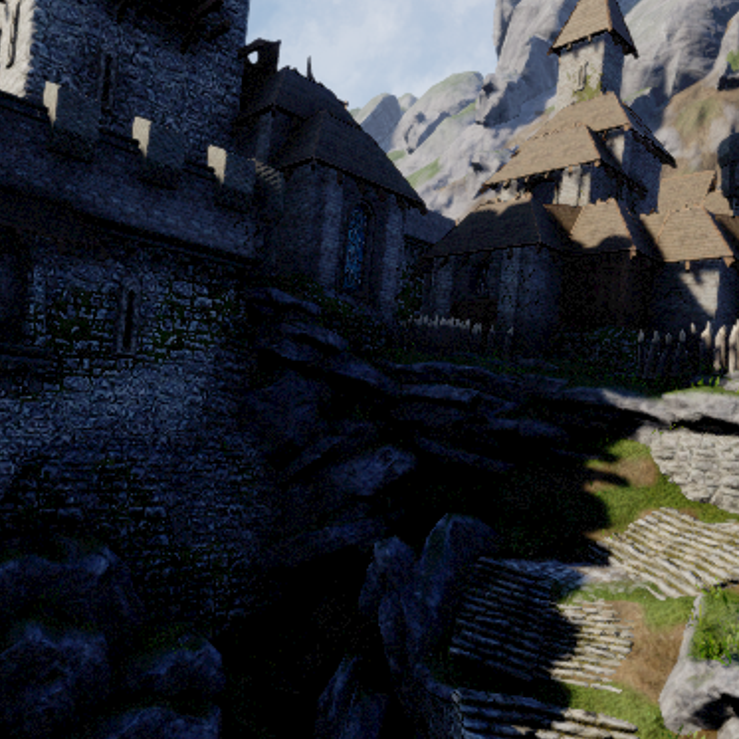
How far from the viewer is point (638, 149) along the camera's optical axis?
139 ft

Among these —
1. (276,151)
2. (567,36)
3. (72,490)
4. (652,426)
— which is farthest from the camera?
(567,36)

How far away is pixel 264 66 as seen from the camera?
32194mm

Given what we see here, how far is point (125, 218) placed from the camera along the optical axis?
19773mm

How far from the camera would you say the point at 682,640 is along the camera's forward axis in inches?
680

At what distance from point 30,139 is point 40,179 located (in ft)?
3.70

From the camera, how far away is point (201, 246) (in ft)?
71.9

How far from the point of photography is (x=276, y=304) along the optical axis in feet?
78.3

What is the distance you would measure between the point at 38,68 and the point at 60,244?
1056 centimetres

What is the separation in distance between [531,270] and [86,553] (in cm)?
2460

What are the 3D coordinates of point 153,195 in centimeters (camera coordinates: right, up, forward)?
(-728, 582, 2050)

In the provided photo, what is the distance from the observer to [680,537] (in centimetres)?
2220

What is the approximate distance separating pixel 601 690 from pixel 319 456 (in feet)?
38.6

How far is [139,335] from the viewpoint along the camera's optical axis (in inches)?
813

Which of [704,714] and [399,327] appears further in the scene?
[399,327]

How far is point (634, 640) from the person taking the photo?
17785 mm

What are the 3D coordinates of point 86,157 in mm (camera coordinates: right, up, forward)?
(-8697, 6488, 18460)

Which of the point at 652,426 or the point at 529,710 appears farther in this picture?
the point at 652,426

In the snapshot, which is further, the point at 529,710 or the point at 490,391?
the point at 490,391

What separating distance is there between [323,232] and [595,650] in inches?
691

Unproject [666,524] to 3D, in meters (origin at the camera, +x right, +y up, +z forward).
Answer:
(9.82, -5.30, 23.33)

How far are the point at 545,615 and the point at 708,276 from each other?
21.4 metres

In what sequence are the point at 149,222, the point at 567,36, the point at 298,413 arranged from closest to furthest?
the point at 149,222
the point at 298,413
the point at 567,36
